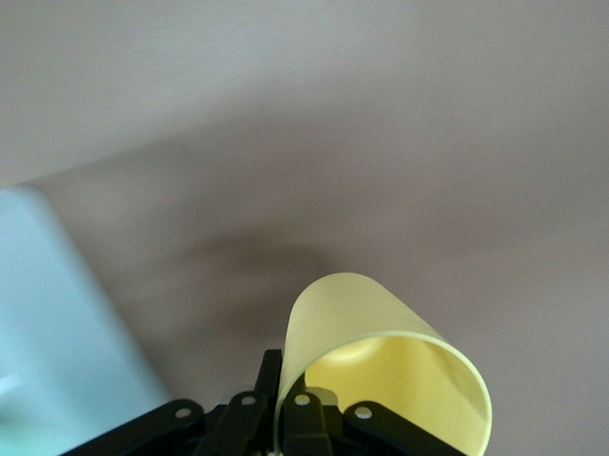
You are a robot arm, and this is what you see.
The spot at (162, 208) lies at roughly 10 in from the camera.
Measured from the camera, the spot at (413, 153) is 10 in away.
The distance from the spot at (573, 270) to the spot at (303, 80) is 11 in.
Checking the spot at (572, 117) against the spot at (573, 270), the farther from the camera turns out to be the spot at (573, 270).
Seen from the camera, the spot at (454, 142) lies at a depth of 10 in.
